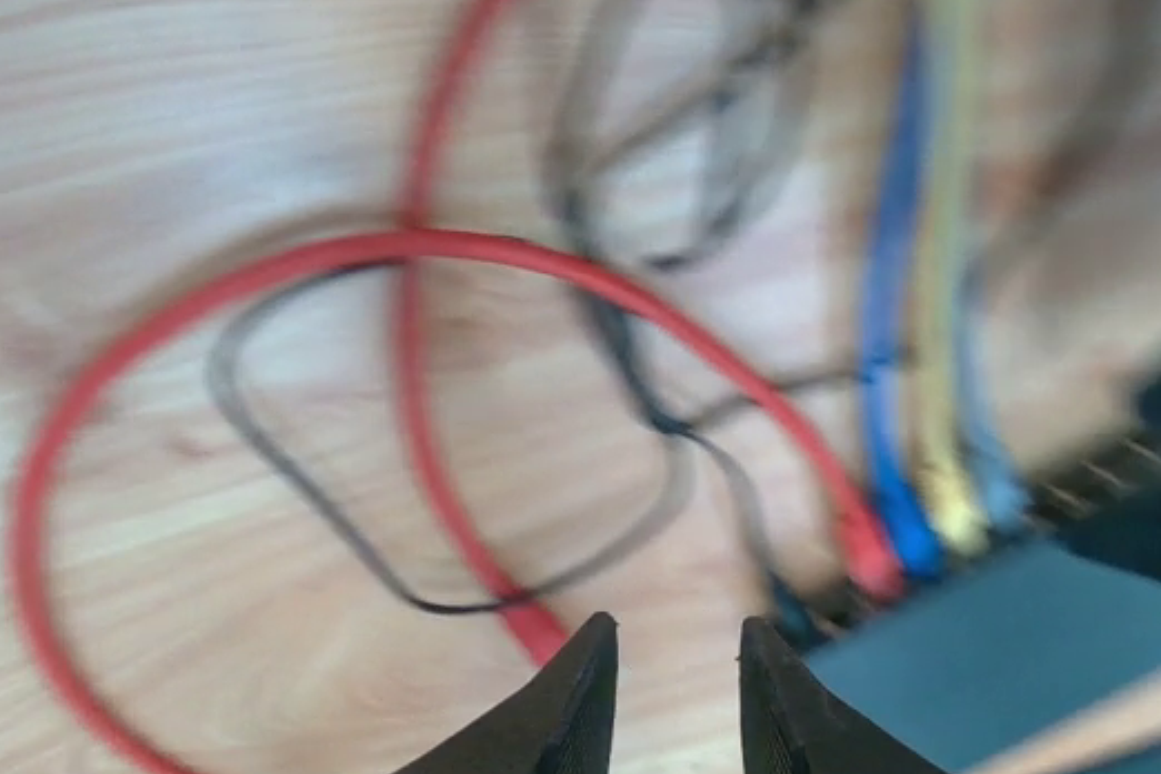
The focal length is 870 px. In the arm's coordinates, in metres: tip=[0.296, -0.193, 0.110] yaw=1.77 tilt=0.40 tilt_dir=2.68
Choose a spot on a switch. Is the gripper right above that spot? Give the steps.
Switch: at (1001, 639)
Spot straight below the gripper: (585, 398)
Gap right in the picture ~ 0.133 m
Gap up in the picture ~ -0.091 m
Picture right, in the arm's axes = (cos(yaw), sin(yaw)) = (cos(1.77), sin(1.77)) = (-0.198, 0.980)
Picture up, in the arm's axes = (-sin(yaw), cos(yaw)) = (-0.980, -0.198)
Move = gap right * picture right + gap up * picture up = 0.133 * (-0.198, 0.980) + (-0.091) * (-0.980, -0.198) = (0.063, 0.148) m
New position = tip + move = (0.296, -0.193) + (0.063, 0.148) = (0.359, -0.045) m
Distance to move = sqrt(0.063**2 + 0.148**2) = 0.161 m
Lined up (within 0.02 m)? 0.161 >= 0.02, so no
